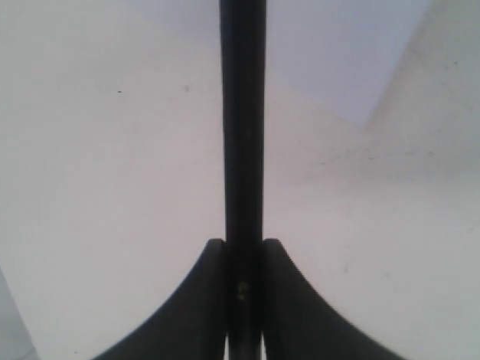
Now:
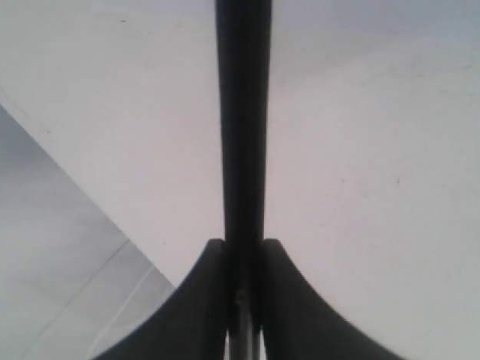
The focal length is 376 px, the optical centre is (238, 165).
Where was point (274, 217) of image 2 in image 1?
hidden
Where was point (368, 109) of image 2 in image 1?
[322, 186]
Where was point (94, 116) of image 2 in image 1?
[50, 180]
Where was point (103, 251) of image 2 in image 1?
out of view
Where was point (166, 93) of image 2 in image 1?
[134, 159]
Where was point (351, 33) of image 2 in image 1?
[313, 113]
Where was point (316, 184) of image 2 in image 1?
hidden
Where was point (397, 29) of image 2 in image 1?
[351, 112]
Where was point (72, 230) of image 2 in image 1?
out of view
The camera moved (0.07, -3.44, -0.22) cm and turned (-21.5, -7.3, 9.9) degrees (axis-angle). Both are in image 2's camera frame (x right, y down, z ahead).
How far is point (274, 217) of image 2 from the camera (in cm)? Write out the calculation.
Match in image 1: hidden, so can't triangulate
Depth ~ 22.8 cm
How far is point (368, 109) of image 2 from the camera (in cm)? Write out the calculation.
Match in image 1: (322, 186)
Lens distortion: small
With the camera's turn undone = (322, 186) rotated by (21.5, 7.3, -9.9) degrees = (371, 18)
Parallax in y = 18 - 109 = -91 px
Pixels from centre = 18 - 165 = -147 px
Depth = (focal length * move down - pixels from centre * move ahead) / parallax = (376 * (-3.44) - (-147) * (-0.22)) / (-91) = (-1293.44 - 32.34) / (-91) = -1325.78 / (-91) = 14.6 cm
